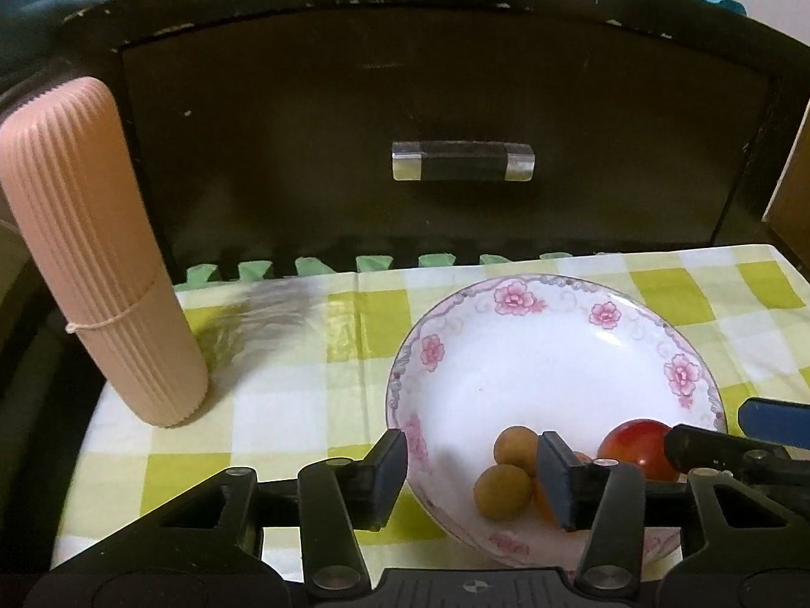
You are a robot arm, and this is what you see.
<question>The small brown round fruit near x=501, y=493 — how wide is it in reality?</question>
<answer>1.1 inches.</answer>
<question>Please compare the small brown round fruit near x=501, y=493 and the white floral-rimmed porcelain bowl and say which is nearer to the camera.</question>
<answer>The small brown round fruit.</answer>
